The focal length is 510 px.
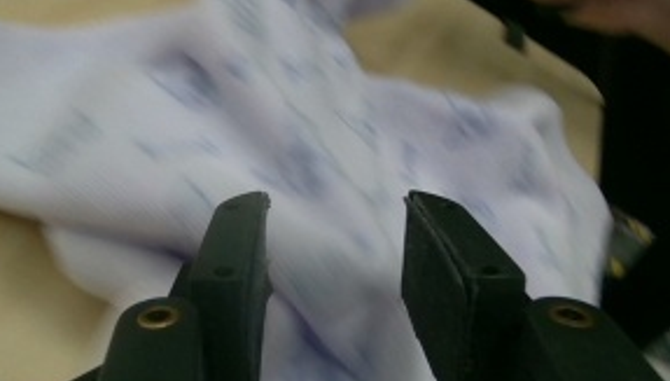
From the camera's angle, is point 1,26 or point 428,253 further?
point 1,26

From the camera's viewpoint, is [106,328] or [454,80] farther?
[454,80]

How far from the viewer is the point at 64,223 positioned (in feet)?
0.49

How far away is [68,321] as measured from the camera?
0.495 feet

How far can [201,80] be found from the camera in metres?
0.18

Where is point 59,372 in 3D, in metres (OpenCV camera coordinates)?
(-0.081, 0.054, 0.141)

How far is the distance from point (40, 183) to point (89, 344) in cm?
5.2

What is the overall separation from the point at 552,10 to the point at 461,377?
1.043 ft

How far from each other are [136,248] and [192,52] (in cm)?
7.5

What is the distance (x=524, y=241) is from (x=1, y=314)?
0.20 meters

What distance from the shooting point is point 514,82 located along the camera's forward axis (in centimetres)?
38.5

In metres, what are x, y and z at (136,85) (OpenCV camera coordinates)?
(-0.069, -0.036, 0.171)

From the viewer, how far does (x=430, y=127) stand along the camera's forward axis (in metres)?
0.26

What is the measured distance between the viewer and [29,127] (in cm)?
16.7

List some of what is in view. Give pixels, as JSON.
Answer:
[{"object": "towel", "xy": [283, 141]}]

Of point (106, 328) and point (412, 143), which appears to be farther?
point (412, 143)

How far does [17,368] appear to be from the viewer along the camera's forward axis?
0.448 feet

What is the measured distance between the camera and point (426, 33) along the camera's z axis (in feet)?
1.24
